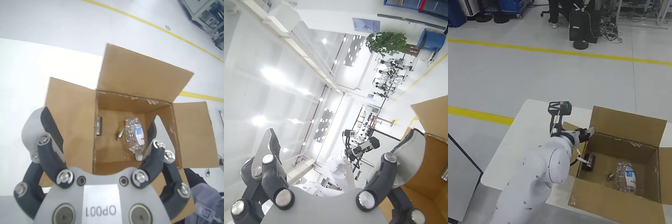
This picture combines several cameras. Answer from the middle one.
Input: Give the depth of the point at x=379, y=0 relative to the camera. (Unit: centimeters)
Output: 220.1
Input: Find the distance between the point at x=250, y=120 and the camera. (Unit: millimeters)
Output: 3037
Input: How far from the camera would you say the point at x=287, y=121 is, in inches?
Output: 168.2
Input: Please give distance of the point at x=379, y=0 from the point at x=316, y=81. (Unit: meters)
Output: 3.630
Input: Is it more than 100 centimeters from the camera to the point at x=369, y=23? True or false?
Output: True
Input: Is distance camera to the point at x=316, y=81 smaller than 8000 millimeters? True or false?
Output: True
